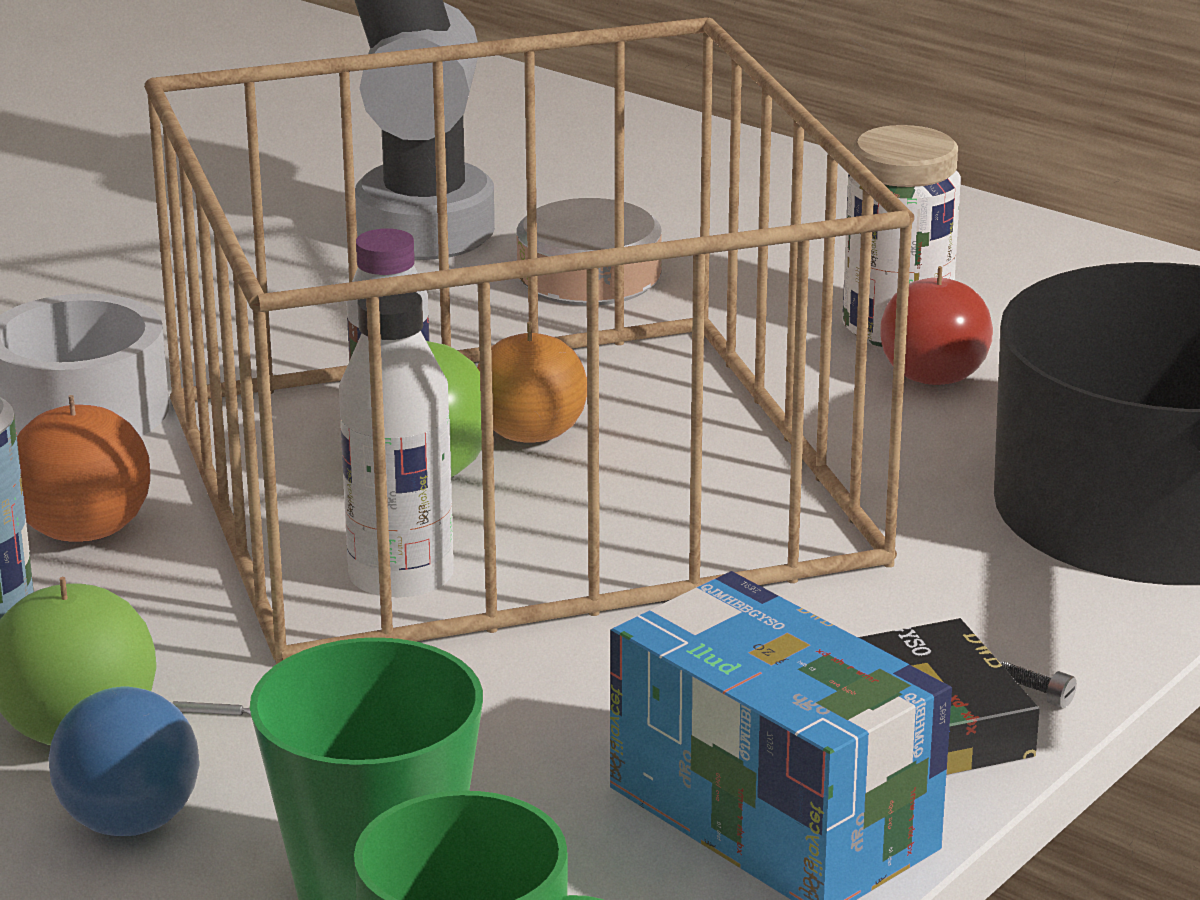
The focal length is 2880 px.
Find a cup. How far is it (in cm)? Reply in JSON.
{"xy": [359, 722], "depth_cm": 117.9}
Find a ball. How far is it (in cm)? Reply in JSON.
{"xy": [124, 761], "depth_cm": 116.8}
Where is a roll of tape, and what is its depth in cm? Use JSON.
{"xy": [83, 338], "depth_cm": 157.1}
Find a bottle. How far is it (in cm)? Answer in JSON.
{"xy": [404, 454], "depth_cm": 134.0}
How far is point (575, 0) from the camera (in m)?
1.970
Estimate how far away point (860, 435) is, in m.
1.415
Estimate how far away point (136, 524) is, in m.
1.439
